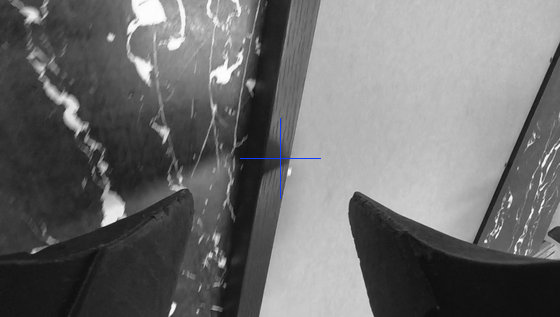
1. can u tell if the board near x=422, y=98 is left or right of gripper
right
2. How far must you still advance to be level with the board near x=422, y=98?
10.0 cm
